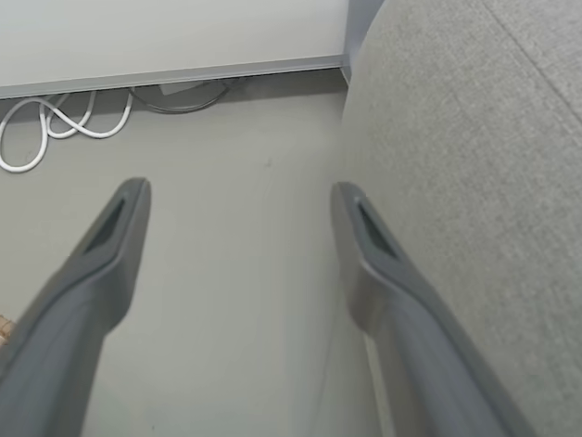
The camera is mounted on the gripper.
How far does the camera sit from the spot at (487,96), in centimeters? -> approx. 18.8 centimeters
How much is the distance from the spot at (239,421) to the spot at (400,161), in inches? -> approx. 11.3 inches
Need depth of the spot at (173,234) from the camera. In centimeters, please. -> approx. 52.7 centimeters
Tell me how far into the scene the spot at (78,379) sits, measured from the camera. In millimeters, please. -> approx. 70 millimeters
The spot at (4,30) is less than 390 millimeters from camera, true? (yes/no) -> no
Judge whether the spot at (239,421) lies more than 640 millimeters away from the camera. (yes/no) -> no
